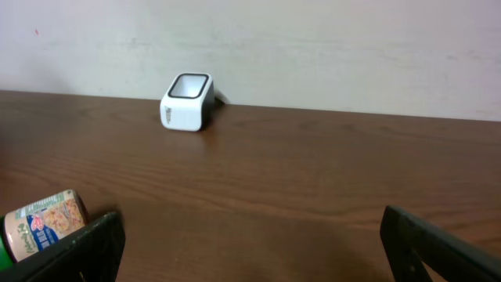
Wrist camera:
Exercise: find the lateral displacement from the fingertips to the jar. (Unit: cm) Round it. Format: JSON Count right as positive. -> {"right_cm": -20}
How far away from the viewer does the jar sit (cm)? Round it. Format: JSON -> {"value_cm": 24}
